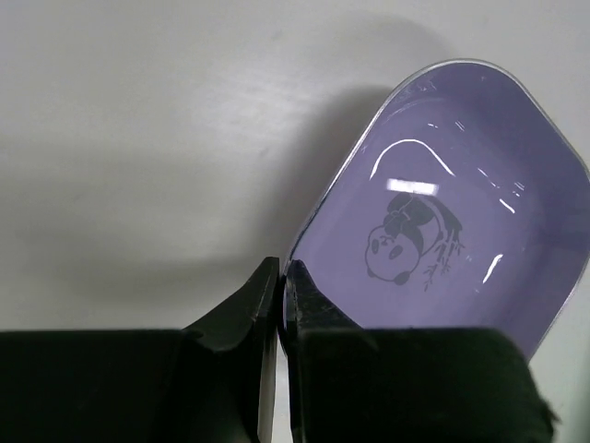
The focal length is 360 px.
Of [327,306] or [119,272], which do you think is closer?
[327,306]

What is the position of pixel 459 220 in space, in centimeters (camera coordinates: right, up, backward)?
(8.2, 0.3, -18.1)

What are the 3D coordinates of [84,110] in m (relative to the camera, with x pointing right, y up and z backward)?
(-0.078, 0.043, -0.131)

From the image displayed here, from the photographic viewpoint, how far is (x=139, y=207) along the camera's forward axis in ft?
0.467

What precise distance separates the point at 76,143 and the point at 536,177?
0.686 ft

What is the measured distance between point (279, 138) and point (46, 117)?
86 mm

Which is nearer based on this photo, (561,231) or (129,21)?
(129,21)

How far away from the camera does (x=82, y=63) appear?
0.128m

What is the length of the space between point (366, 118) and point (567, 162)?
0.102 meters

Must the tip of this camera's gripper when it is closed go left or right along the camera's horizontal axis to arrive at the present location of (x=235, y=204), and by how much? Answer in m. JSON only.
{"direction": "left", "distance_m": 0.020}

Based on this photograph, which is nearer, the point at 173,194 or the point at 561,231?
the point at 173,194

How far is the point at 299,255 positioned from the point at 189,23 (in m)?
0.101

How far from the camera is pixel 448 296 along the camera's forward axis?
0.615 feet

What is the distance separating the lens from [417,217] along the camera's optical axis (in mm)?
171

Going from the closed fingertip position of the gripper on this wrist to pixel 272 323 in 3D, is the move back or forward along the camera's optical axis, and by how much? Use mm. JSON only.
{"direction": "back", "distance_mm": 47}

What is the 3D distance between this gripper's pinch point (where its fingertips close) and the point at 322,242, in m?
0.021

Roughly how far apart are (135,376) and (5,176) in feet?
0.436

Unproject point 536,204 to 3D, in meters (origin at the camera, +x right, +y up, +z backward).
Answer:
(0.125, 0.012, -0.187)

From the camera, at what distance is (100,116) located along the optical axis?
133 mm

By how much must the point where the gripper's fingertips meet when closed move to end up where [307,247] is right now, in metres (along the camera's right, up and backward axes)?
(0.010, 0.007, -0.007)

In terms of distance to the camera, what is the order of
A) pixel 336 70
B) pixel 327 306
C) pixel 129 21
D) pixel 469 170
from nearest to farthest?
pixel 327 306 < pixel 129 21 < pixel 336 70 < pixel 469 170

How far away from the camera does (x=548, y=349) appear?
0.739 feet

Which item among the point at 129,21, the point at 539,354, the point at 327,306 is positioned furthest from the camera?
the point at 539,354

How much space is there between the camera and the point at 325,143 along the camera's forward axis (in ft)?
0.522

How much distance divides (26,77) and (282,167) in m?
0.097

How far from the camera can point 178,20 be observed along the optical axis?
0.134 metres

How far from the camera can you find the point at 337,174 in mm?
151
